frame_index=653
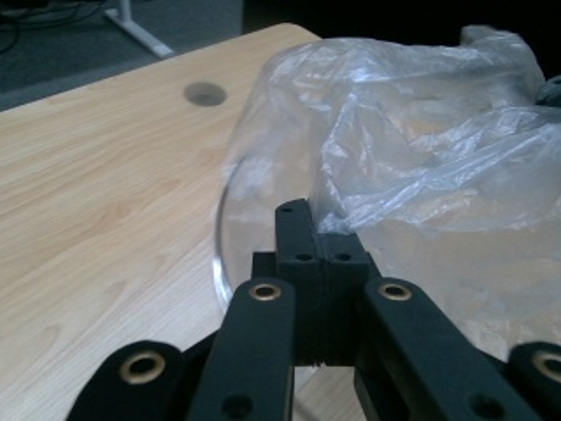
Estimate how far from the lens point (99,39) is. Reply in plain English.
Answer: Close to 166.7 centimeters.
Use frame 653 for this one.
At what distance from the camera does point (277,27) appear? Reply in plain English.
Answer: 59.5 centimeters, roughly.
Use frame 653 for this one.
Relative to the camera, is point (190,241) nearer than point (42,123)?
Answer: yes
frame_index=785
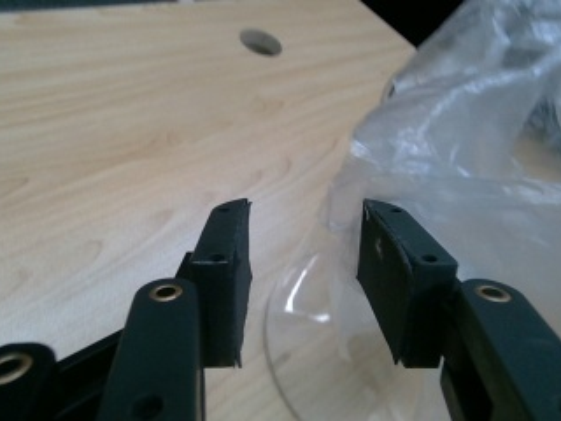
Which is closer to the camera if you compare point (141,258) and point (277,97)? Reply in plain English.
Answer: Point (141,258), it seems.
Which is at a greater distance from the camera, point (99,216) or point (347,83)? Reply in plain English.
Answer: I think point (347,83).
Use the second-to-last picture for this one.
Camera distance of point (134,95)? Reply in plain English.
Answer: Roughly 41.8 centimeters.
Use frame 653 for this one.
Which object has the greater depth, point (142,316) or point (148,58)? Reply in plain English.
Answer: Point (148,58) is more distant.
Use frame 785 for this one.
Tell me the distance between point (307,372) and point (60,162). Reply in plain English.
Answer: approx 21.2 centimeters
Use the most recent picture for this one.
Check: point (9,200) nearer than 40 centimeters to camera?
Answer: yes
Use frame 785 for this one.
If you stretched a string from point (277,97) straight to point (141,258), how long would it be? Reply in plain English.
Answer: Best guess: 21.9 centimeters.
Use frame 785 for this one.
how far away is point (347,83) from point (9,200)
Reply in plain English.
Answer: roughly 35.1 centimeters
